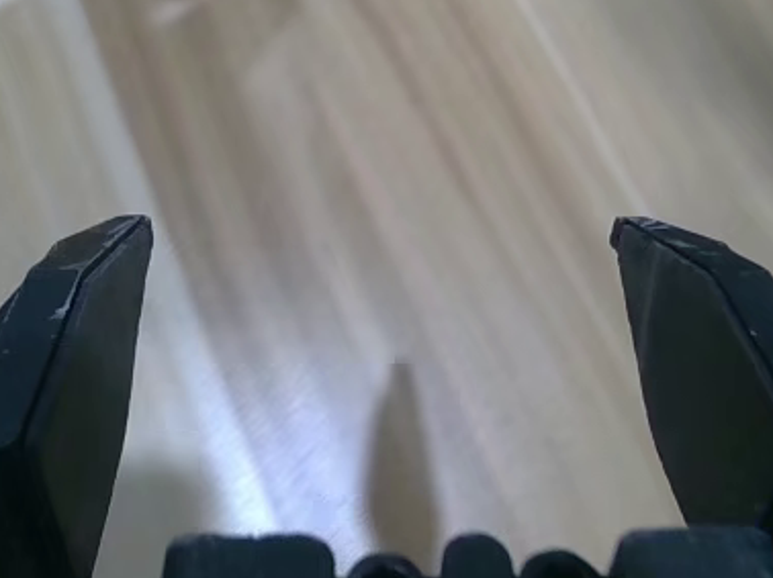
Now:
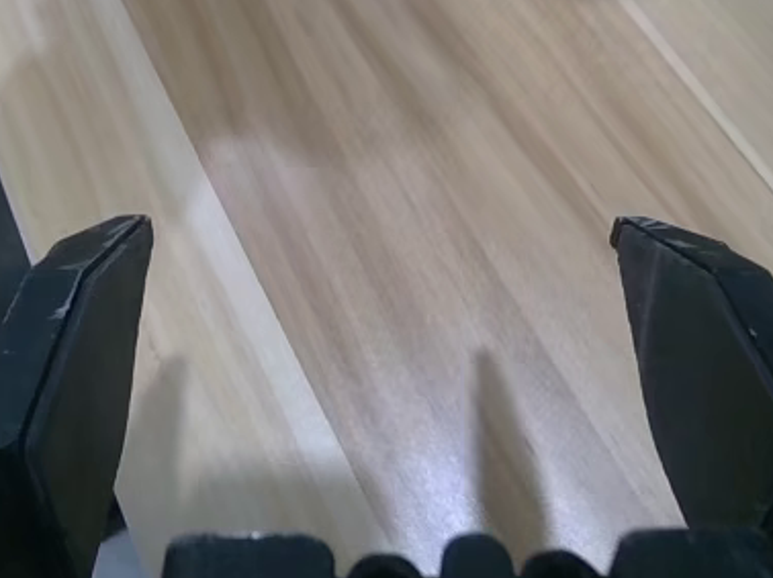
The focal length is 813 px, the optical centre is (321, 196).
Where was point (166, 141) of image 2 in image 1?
out of view
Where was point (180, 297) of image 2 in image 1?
[36, 86]
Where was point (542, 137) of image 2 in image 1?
[378, 3]
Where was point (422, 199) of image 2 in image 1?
[266, 37]
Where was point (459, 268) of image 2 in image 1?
[289, 96]
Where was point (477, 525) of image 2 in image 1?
[271, 298]
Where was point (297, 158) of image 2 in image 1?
out of view
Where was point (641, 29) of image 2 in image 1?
out of view
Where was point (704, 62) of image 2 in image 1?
out of view
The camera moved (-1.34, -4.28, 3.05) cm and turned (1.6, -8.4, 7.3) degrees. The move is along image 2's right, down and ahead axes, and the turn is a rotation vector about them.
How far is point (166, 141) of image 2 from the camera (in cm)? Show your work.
In image 1: out of view, so can't triangulate
Estimated depth ~ 23.1 cm
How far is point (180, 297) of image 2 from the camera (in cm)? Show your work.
In image 1: (36, 86)
Lens distortion: small
Without the rotation = (36, 86) rotated by (-1.6, 8.4, -7.3) degrees = (155, 141)
Shift in y = 141 - 297 = -156 px
Pixels from centre = 141 - 196 = -55 px
Depth = (focal length * move down - pixels from centre * move ahead) / shift = (813 * (-4.28) - (-55) * 3.05) / (-156) = (-3479.64 - (-167.75)) / (-156) = -3311.89 / (-156) = 21.2 cm
